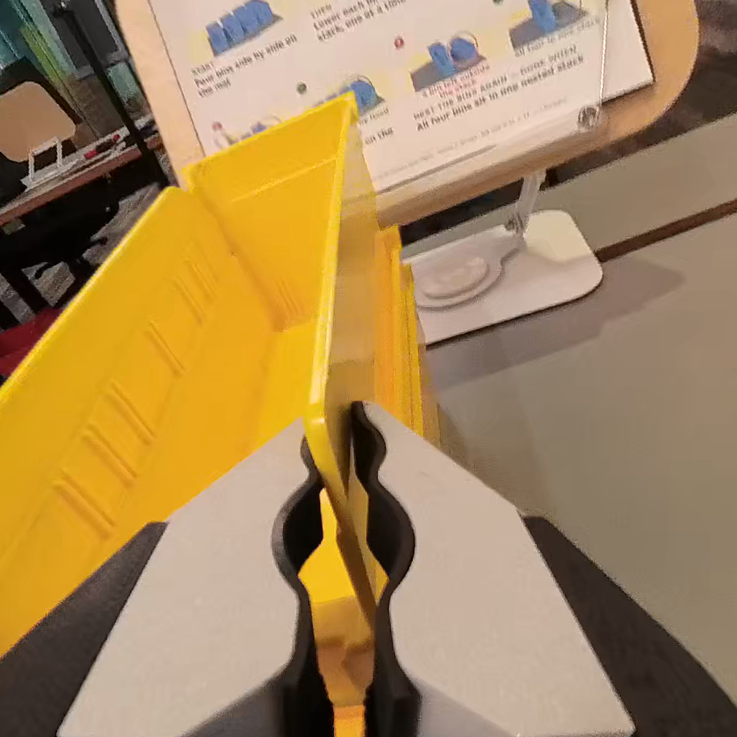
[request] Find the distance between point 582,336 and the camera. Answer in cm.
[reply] 43.9 cm
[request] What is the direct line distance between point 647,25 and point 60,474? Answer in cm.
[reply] 41.8 cm
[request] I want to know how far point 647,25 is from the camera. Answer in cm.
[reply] 40.4 cm
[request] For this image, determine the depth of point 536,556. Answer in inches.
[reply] 3.3 in
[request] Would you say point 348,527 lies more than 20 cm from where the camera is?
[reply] no
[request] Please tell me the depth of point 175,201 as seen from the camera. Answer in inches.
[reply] 13.0 in
